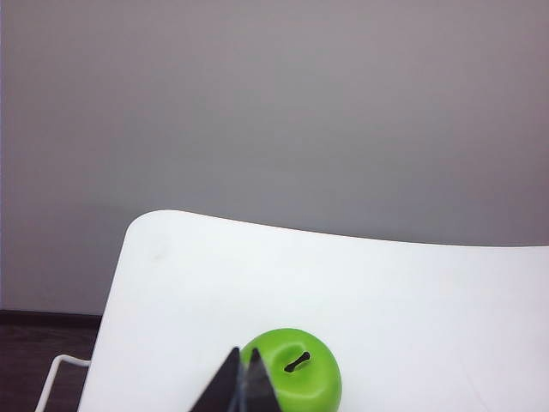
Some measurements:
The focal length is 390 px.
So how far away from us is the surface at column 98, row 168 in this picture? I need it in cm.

79.2

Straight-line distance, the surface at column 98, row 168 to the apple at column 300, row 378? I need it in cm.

68.6

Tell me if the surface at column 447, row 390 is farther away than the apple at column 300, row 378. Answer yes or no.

yes

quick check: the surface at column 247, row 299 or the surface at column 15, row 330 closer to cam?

surface at column 247, row 299

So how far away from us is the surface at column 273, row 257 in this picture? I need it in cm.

45.5

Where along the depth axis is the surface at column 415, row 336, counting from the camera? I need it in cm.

40.3

